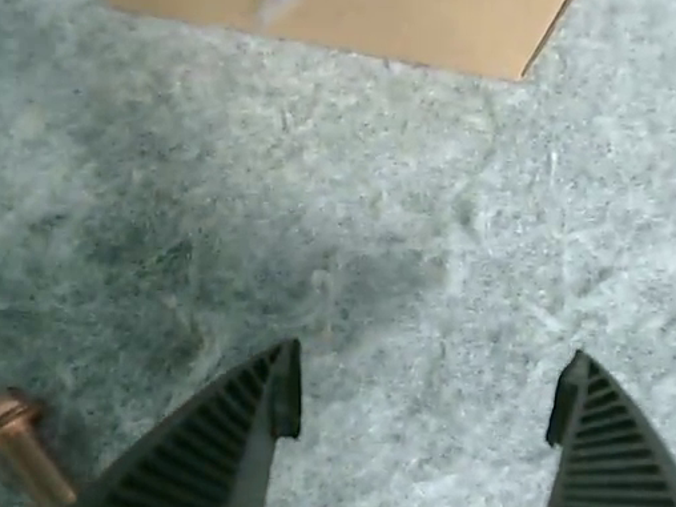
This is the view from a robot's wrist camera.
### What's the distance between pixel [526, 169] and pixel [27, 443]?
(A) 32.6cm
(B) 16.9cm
(B) 16.9cm

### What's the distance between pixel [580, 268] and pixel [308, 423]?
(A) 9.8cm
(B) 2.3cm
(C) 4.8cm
(A) 9.8cm

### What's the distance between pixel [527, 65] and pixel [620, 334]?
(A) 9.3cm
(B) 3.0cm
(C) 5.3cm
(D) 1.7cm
(A) 9.3cm

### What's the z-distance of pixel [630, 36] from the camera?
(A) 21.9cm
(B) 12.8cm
(A) 21.9cm

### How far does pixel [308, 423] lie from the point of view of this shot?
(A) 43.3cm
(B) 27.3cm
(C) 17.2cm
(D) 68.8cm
(C) 17.2cm

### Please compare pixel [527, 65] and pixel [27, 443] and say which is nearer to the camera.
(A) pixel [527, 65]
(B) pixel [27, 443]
(B) pixel [27, 443]

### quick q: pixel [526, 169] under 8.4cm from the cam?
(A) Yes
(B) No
(B) No

